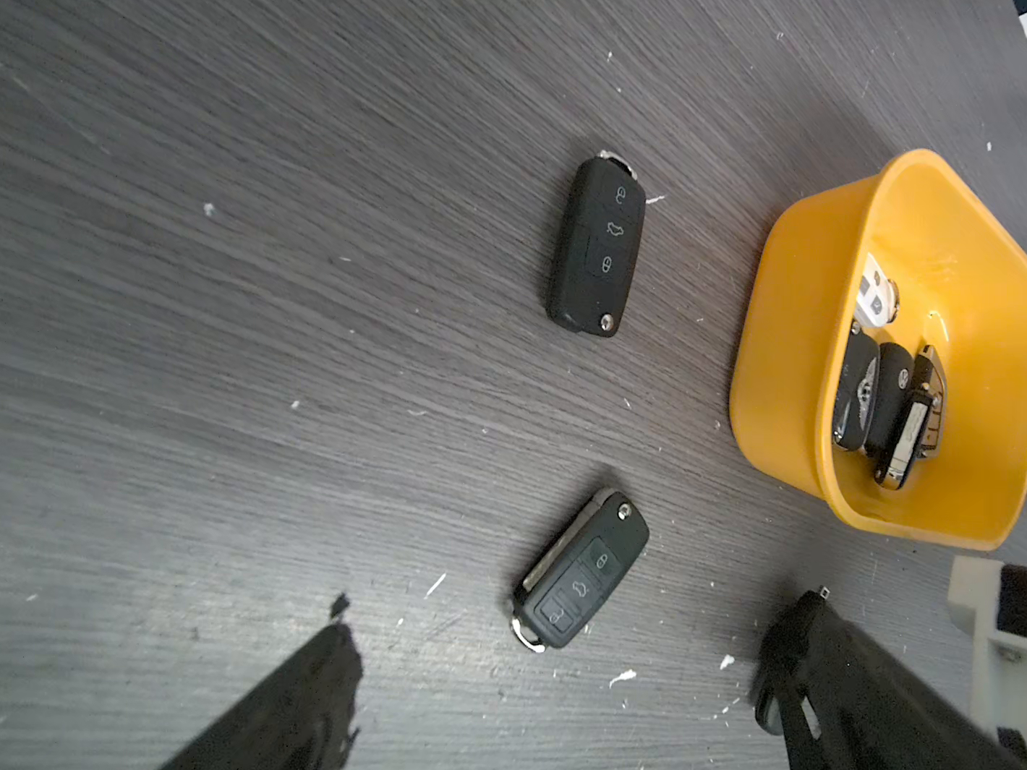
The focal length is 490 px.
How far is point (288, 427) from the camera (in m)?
0.155
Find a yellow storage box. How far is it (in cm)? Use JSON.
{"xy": [974, 290], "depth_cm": 31.8}
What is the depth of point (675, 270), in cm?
23.3
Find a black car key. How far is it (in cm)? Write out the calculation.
Location: (569, 582)
Edges: (549, 548), (606, 597)
Size in the image = √((606 - 549)² + (597 - 548)²) = 75 px
Physical size ≈ 3.2 cm
Distance = focal length × physical size / size in the image = 490 × 3.2 / 75 = 20.9 cm
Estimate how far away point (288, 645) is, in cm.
16.0
